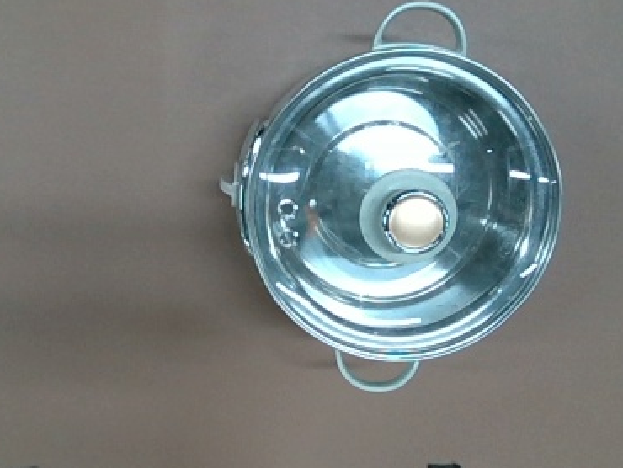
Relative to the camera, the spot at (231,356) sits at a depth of 0.652 metres.
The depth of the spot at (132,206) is 0.622 metres.
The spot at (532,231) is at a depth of 0.521 metres.
